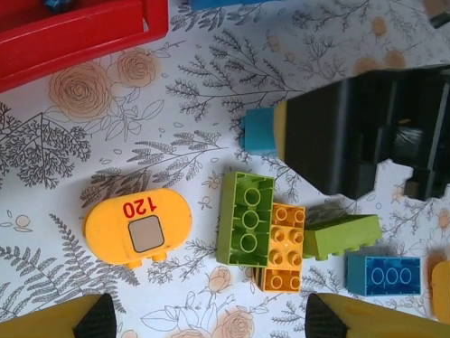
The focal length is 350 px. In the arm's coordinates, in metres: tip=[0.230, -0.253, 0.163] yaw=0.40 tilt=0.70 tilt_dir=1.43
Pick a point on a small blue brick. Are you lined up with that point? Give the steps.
Small blue brick: pixel (373, 276)
Spot straight below the gripper: (127, 268)
Gap right in the image ~ 0.205 m
Gap up in the image ~ -0.019 m
Image right, in the arm's axes = (cos(yaw), sin(yaw)) = (cos(0.40), sin(0.40)) = (0.921, 0.389)
Image up, in the arm's axes = (-sin(yaw), cos(yaw)) = (-0.389, 0.921)
Move = gap right * image right + gap up * image up = 0.205 * (0.921, 0.389) + (-0.019) * (-0.389, 0.921) = (0.196, 0.062) m
Goal = tip + move = (0.230, -0.253) + (0.196, 0.062) = (0.426, -0.191) m
Distance to move = sqrt(0.196**2 + 0.062**2) = 0.206 m
Lined up (within 0.02 m)? 0.206 >= 0.02, so no
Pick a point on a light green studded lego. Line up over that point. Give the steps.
Light green studded lego: pixel (247, 193)
Spot straight below the gripper: (127, 268)
Gap right in the image ~ 0.087 m
Gap up in the image ~ 0.047 m
Image right, in the arm's axes = (cos(yaw), sin(yaw)) = (cos(0.40), sin(0.40)) = (0.921, 0.389)
Image up, in the arm's axes = (-sin(yaw), cos(yaw)) = (-0.389, 0.921)
Move = gap right * image right + gap up * image up = 0.087 * (0.921, 0.389) + 0.047 * (-0.389, 0.921) = (0.062, 0.077) m
Goal = tip + move = (0.230, -0.253) + (0.062, 0.077) = (0.292, -0.176) m
Distance to move = sqrt(0.062**2 + 0.077**2) = 0.099 m
Lined up before the move (within 0.02 m)? 0.099 >= 0.02, so no
